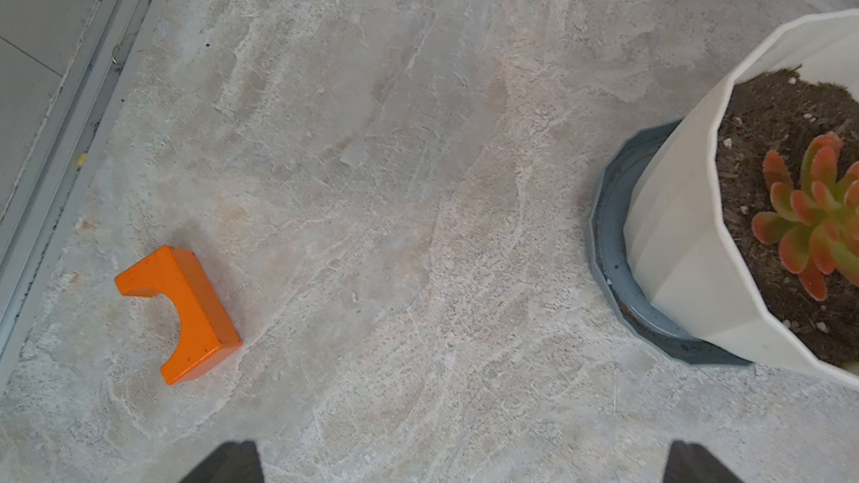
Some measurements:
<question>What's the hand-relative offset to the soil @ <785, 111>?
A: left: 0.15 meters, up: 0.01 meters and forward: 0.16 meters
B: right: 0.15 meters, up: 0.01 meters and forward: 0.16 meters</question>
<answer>B</answer>
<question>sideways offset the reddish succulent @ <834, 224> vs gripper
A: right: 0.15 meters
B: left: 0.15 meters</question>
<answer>A</answer>
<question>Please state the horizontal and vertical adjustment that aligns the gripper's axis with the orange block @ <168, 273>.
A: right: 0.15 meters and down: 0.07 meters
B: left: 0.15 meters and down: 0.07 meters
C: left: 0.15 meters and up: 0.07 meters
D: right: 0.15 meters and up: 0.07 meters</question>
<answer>B</answer>
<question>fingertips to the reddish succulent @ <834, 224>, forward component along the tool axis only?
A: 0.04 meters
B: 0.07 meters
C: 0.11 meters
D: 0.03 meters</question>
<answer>C</answer>
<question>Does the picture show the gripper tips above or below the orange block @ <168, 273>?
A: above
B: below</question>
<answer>B</answer>
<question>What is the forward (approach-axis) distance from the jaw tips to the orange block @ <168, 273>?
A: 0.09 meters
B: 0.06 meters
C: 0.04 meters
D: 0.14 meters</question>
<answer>D</answer>
